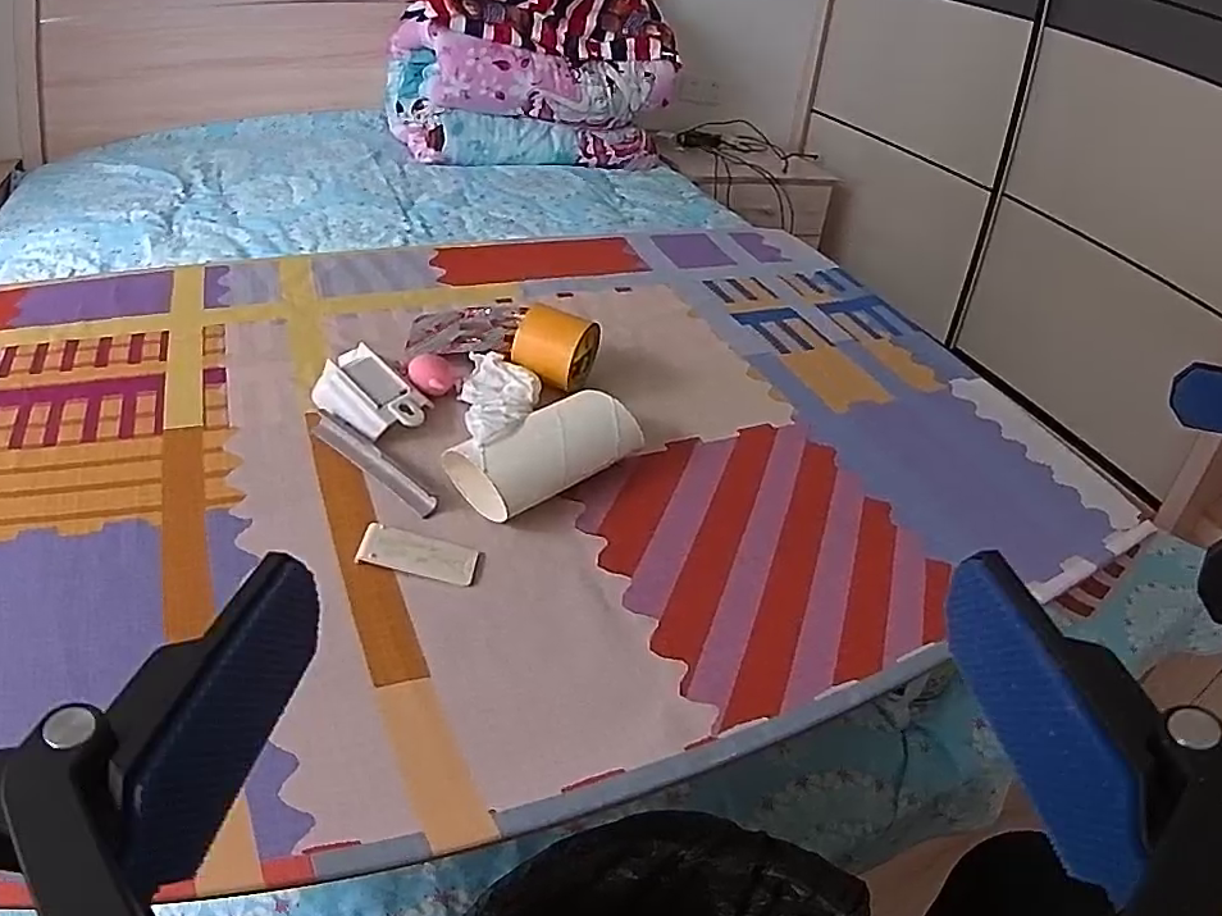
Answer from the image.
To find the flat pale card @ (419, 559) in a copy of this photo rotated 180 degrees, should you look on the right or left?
right
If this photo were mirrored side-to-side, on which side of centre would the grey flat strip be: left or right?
right
